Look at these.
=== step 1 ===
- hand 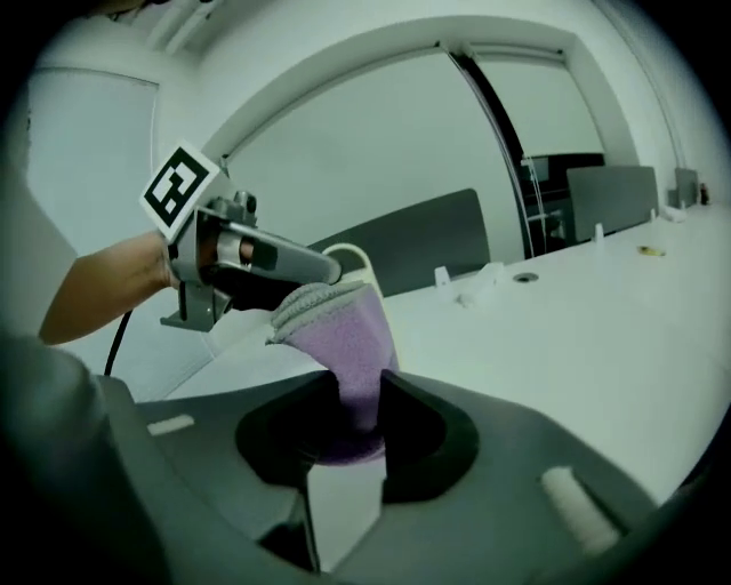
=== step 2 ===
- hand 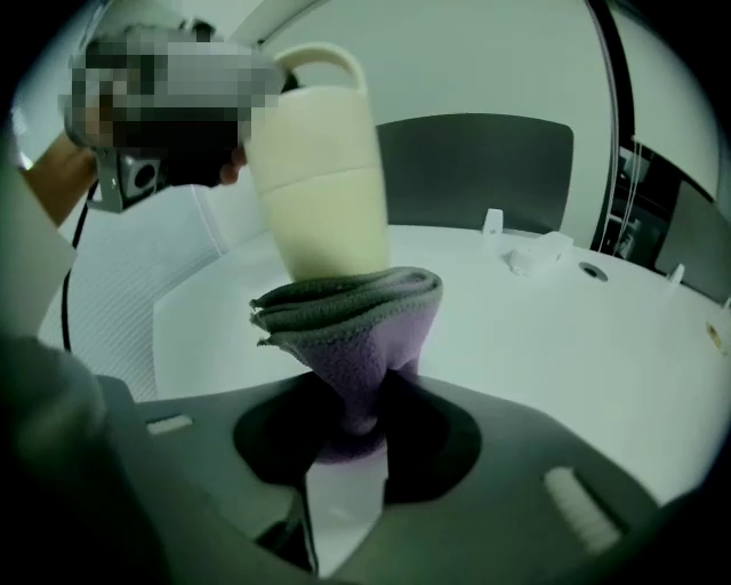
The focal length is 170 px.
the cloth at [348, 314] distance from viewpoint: 0.084 metres.
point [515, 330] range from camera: 0.146 metres.
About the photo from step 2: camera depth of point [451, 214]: 0.369 metres.
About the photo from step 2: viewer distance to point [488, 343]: 0.145 metres.
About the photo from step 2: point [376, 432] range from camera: 0.093 metres.
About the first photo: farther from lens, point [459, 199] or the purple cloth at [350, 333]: Point [459, 199].
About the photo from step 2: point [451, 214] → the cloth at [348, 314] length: 0.408 metres.
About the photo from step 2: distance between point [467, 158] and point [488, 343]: 0.362 metres.
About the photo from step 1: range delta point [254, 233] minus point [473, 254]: -0.348 metres.
